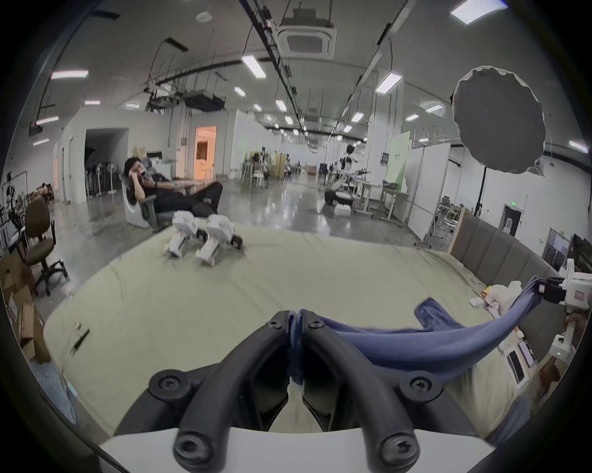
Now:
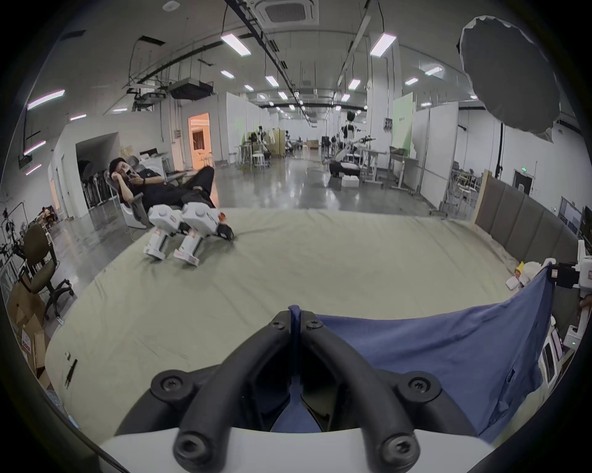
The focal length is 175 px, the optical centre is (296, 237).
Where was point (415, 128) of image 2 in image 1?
[409, 165]
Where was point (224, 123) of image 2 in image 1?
[230, 139]
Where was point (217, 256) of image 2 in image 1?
[230, 261]
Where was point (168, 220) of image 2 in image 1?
[190, 225]
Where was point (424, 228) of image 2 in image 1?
[401, 255]
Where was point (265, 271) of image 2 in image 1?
[270, 276]
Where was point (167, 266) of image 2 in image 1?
[187, 263]
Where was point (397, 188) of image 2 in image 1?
[386, 220]
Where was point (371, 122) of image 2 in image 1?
[369, 156]
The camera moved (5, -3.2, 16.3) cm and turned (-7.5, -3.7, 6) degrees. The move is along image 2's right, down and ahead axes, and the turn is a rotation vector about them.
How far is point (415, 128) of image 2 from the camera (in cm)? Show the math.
In image 1: (409, 165)
Lens distortion: too large to triangulate
Estimated depth ≈ 262.2 cm
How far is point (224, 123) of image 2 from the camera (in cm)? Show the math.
In image 1: (230, 139)
Lens distortion: too large to triangulate
Estimated depth ≈ 517.5 cm
